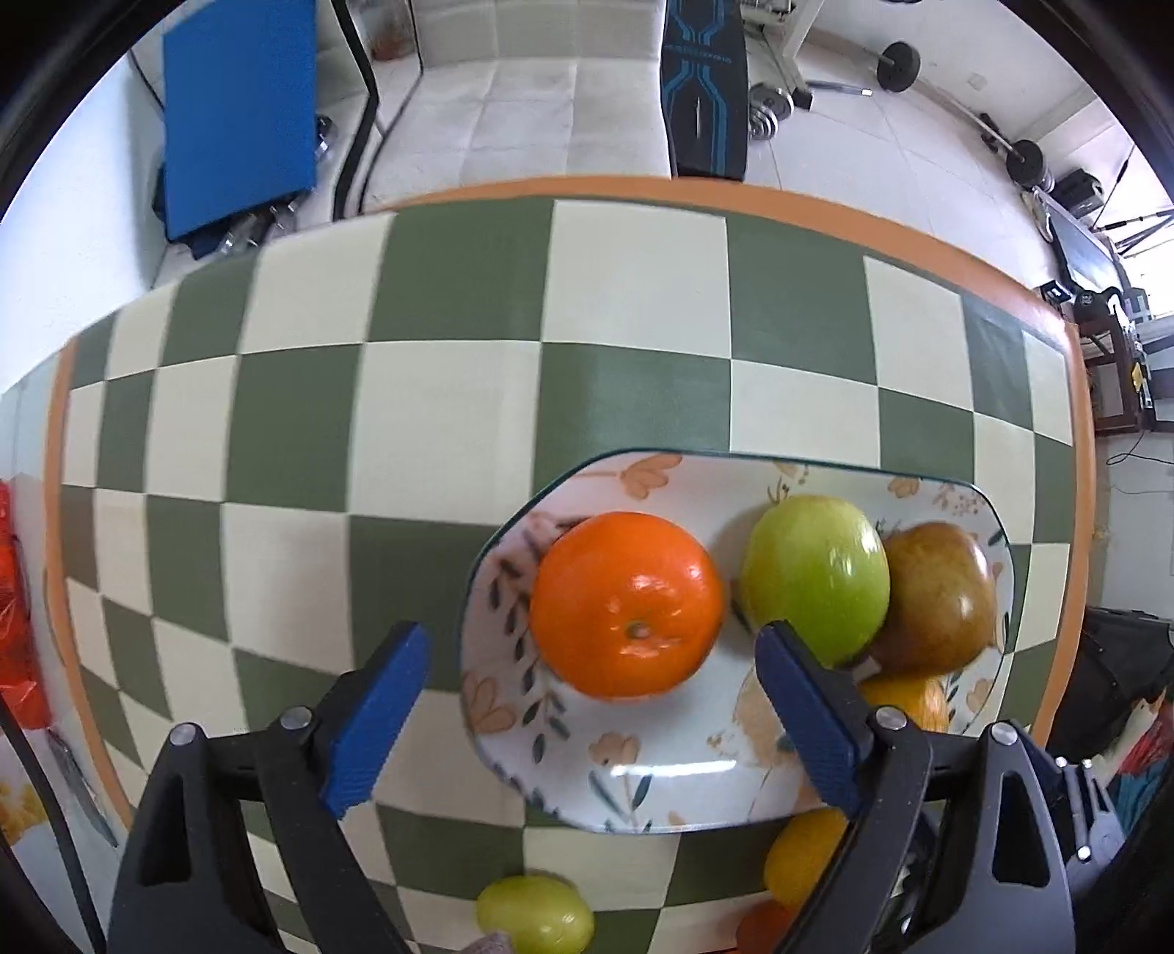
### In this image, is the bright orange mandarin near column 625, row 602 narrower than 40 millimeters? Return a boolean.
false

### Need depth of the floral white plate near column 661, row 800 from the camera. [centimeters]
roughly 16.0 centimeters

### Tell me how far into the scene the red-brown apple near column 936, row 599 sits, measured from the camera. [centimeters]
roughly 12.3 centimeters

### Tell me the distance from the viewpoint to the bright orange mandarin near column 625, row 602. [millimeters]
roughly 121 millimeters

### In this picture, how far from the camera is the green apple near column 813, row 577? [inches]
roughly 4.9 inches

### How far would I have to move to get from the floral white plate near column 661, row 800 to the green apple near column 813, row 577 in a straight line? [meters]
roughly 0.118 meters

